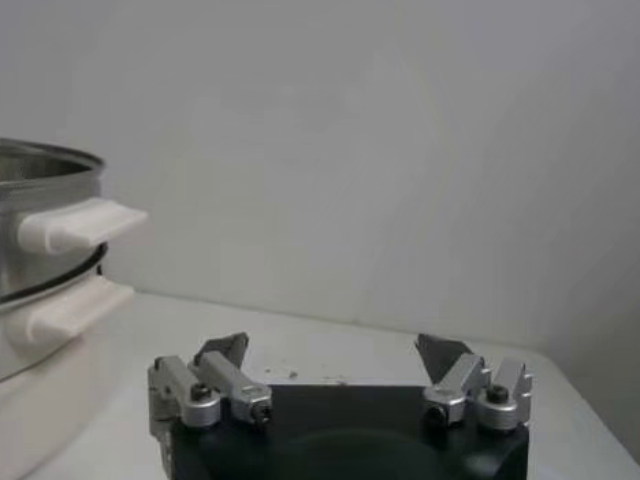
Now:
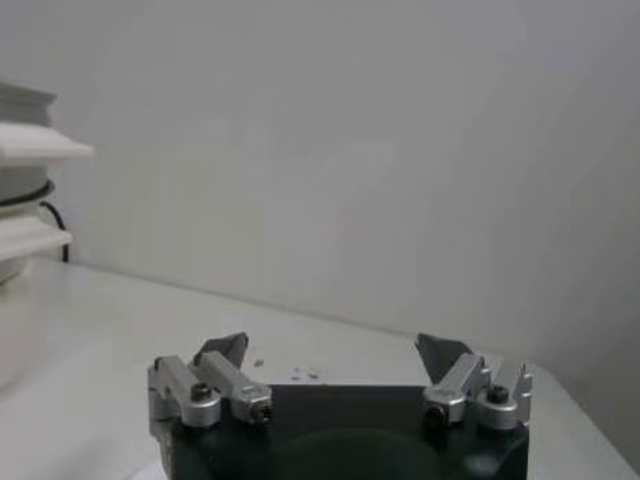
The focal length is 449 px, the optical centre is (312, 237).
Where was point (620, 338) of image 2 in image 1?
[614, 328]
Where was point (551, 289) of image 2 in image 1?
[550, 287]
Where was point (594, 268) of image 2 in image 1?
[589, 267]
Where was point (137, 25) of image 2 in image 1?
[153, 63]
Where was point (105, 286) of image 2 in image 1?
[143, 308]
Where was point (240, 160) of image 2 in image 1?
[258, 185]
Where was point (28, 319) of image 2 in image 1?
[95, 358]
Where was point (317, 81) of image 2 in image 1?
[327, 108]
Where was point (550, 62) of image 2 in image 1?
[543, 81]
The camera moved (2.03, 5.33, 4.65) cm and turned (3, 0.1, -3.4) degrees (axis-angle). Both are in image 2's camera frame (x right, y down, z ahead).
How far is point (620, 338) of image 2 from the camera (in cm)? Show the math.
In image 1: (614, 328)
Lens distortion: small
With the camera's turn undone = (614, 328) rotated by (-3, -0.1, 3.4) degrees = (610, 371)
Parallax in y = 371 − 338 = 33 px
Pixels from centre = 371 − 237 = 134 px
Depth = (focal length × move down − pixels from centre × move ahead) / parallax = (449 × 5.33 − 134 × 4.65) / 33 = (2393.17 − 623.1) / 33 = 1770.07 / 33 = 53.6 cm
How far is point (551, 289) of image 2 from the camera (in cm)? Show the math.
In image 1: (550, 287)
Lens distortion: small
With the camera's turn undone = (550, 287) rotated by (-3, -0.1, 3.4) degrees = (547, 325)
Parallax in y = 325 − 289 = 36 px
Pixels from centre = 325 − 237 = 88 px
Depth = (focal length × move down − pixels from centre × move ahead) / parallax = (449 × 5.33 − 88 × 4.65) / 36 = (2393.17 − 409.2) / 36 = 1983.97 / 36 = 55.1 cm
